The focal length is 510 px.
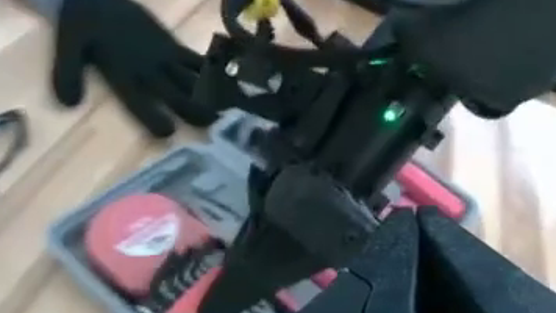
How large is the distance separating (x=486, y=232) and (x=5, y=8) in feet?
1.51

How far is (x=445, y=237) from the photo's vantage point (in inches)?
3.26

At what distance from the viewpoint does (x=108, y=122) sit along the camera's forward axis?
0.41m

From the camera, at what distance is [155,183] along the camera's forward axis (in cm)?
37.1

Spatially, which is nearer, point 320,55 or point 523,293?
point 523,293

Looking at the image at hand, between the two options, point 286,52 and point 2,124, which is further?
point 2,124

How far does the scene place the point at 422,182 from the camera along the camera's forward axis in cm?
41.6

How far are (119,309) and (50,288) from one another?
42mm

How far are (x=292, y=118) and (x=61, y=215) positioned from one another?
0.617 ft

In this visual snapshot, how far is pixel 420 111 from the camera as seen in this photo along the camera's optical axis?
22.5 cm

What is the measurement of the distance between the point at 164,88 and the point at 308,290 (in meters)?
0.21

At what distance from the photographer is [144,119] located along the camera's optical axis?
1.337ft

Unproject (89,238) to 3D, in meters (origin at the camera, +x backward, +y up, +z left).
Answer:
(-0.320, -0.048, 0.109)

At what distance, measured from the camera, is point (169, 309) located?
0.30 meters

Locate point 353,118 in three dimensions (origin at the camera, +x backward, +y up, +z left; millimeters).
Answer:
(-231, 18, -35)

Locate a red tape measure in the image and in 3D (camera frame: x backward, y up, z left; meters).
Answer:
[142,230], at (-0.328, -0.045, 0.081)

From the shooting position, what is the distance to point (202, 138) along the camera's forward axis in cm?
41.9

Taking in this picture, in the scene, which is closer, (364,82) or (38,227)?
(364,82)
